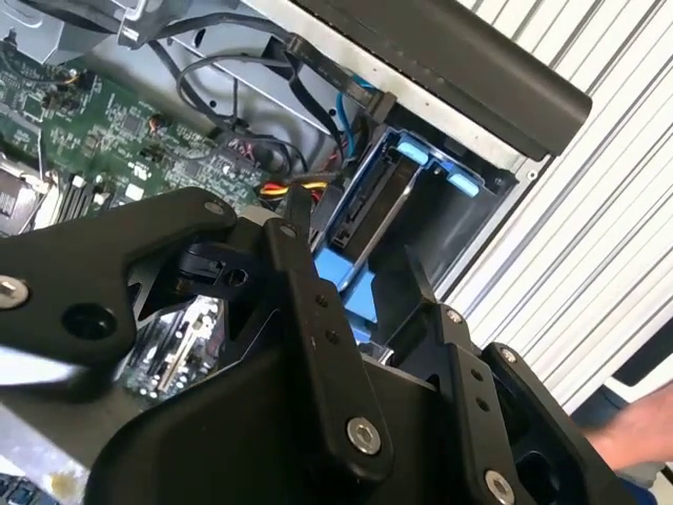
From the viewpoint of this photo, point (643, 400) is 59.2 centimeters away.
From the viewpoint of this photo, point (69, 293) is 6.5 centimeters away.
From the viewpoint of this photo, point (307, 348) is 7.6 centimeters away.
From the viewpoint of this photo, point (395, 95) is 18.8 centimeters away.
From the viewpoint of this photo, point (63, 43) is 25.0 centimeters away.
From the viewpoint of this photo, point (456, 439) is 7.5 centimeters away.
